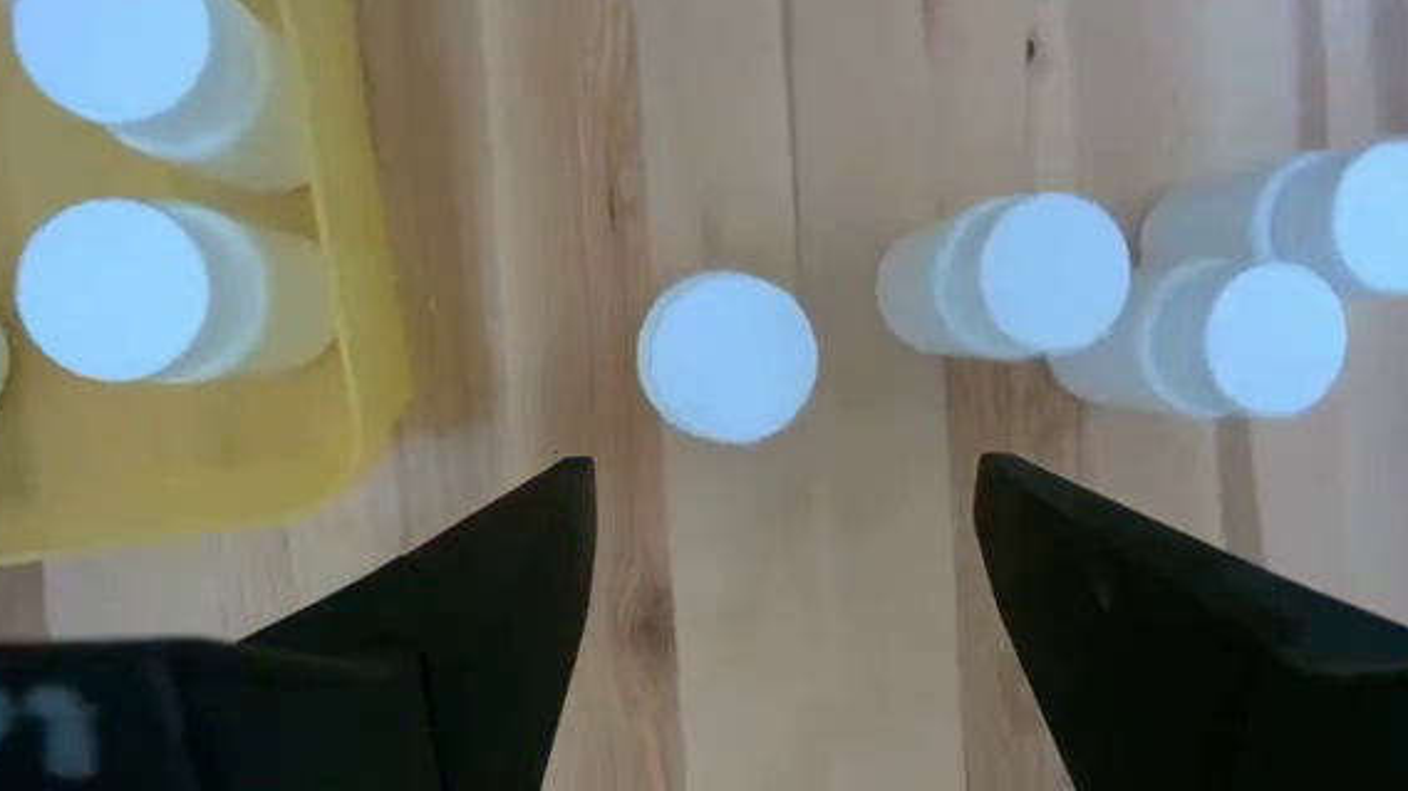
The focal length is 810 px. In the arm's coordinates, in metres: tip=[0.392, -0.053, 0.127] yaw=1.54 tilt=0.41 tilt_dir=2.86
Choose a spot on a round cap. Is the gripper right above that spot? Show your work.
Round cap: pixel (725, 335)
Spot straight below the gripper: (711, 437)
Offset right in the picture ≈ -0.004 m
Offset up in the picture ≈ 0.026 m
Picture right, in the arm's axes = (cos(yaw), sin(yaw)) = (cos(1.54), sin(1.54)) = (0.031, 1.000)
Picture up, in the arm's axes = (-sin(yaw), cos(yaw)) = (-1.000, 0.031)
Move = offset right * picture right + offset up * picture up = -0.004 * (0.031, 1.000) + 0.026 * (-1.000, 0.031) = (-0.026, -0.003) m
New position = tip + move = (0.392, -0.053) + (-0.026, -0.003) = (0.366, -0.056) m
Distance to move = sqrt((-0.026)^2 + (-0.003)^2) = 0.026 m
Lined up (within 0.02 m)? 0.026 >= 0.02, so no
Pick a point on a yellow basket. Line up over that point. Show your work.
Yellow basket: pixel (97, 467)
Spot straight below the gripper: (711, 437)
Offset right in the picture ≈ -0.173 m
Offset up in the picture ≈ -0.007 m
Picture right, in the arm's axes = (cos(yaw), sin(yaw)) = (cos(1.54), sin(1.54)) = (0.031, 1.000)
Picture up, in the arm's axes = (-sin(yaw), cos(yaw)) = (-1.000, 0.031)
Move = offset right * picture right + offset up * picture up = -0.173 * (0.031, 1.000) + (-0.007) * (-1.000, 0.031) = (0.002, -0.173) m
New position = tip + move = (0.392, -0.053) + (0.002, -0.173) = (0.394, -0.226) m
Distance to move = sqrt(0.002^2 + (-0.173)^2) = 0.173 m
Already lined up (within 0.02 m)? 0.173 >= 0.02, so no
